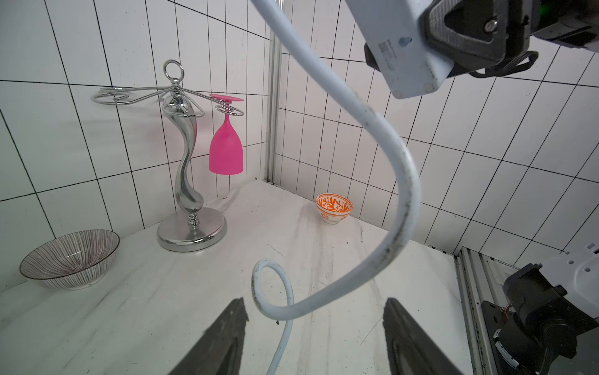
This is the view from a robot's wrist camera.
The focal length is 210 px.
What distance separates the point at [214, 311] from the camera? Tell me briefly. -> About 348mm.
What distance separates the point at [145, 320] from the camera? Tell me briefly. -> About 320mm.
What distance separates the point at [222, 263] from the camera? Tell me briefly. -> About 437mm.
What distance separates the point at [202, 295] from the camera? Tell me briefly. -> About 370mm.
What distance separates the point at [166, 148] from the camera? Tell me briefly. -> About 505mm.
